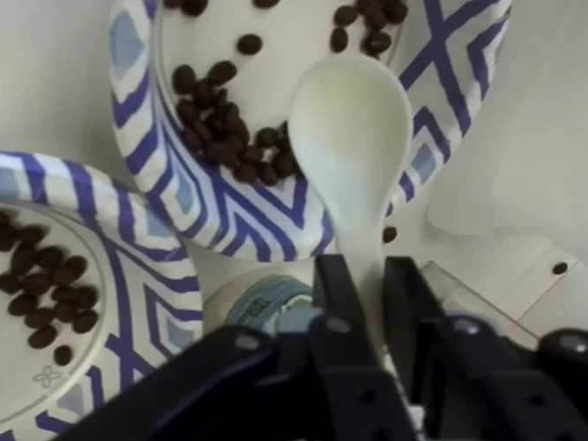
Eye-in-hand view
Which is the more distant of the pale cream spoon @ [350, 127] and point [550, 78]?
That would be point [550, 78].
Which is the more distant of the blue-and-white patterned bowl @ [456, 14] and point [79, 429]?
That would be the blue-and-white patterned bowl @ [456, 14].
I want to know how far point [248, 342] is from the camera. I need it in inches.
Roughly 5 inches from the viewpoint.
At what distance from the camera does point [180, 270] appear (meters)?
0.21 meters from the camera.
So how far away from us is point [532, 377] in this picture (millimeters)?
Roughly 106 millimeters.
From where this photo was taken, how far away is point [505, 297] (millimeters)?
Looks like 408 millimeters.
